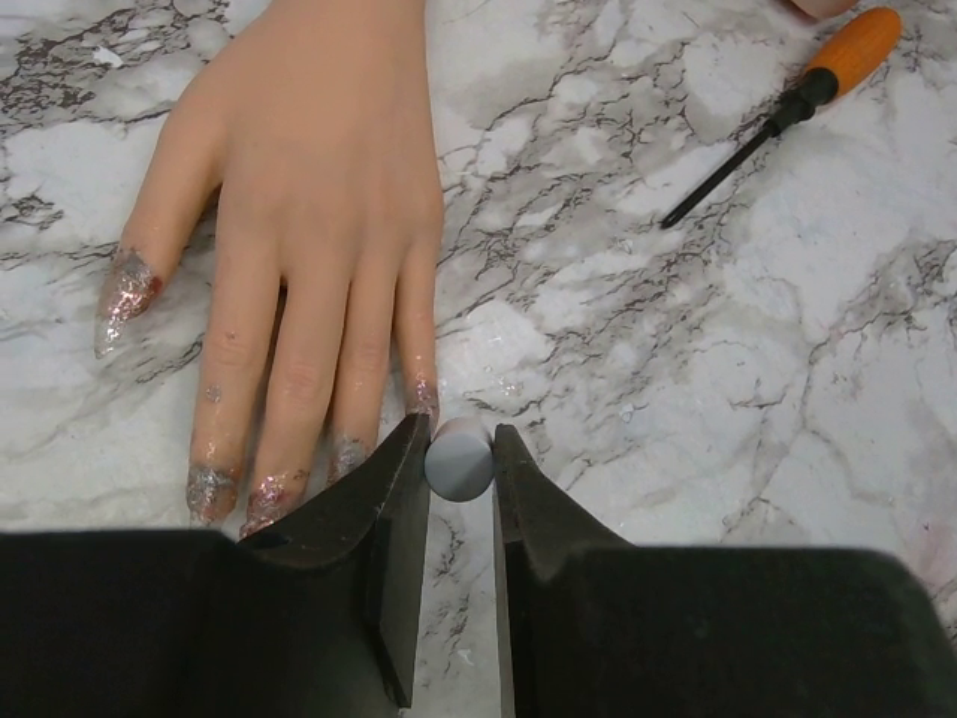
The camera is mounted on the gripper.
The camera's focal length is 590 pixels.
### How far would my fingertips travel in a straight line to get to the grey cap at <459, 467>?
1.7 centimetres

